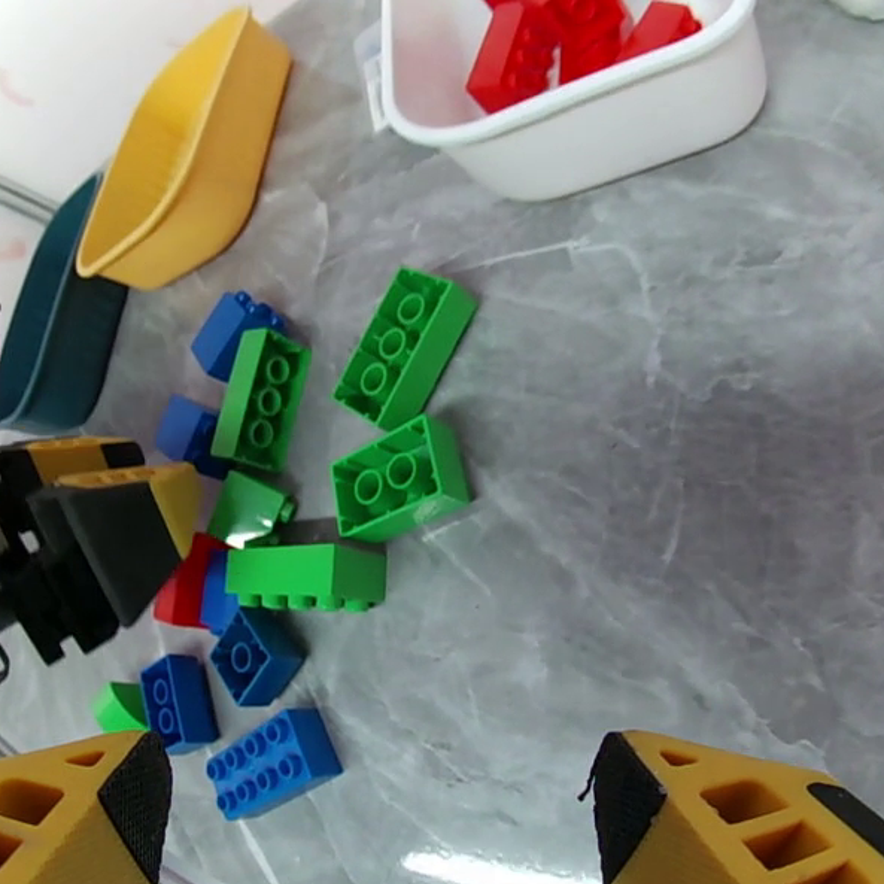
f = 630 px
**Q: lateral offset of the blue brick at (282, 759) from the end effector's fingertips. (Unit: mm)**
Left by 38mm.

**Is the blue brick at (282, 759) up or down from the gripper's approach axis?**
Down.

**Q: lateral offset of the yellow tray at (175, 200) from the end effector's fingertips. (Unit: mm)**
Left by 123mm.

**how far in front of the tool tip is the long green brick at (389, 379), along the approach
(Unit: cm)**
Around 17.6cm.

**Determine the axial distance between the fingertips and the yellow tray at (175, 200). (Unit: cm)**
Around 32.3cm.

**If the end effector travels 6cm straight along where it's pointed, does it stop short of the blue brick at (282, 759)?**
Yes.

